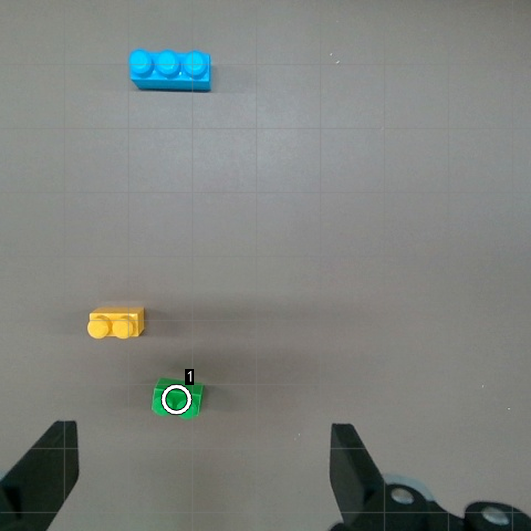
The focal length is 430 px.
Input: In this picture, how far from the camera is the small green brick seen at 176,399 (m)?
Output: around 0.552 m
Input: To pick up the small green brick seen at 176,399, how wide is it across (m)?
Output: around 0.063 m
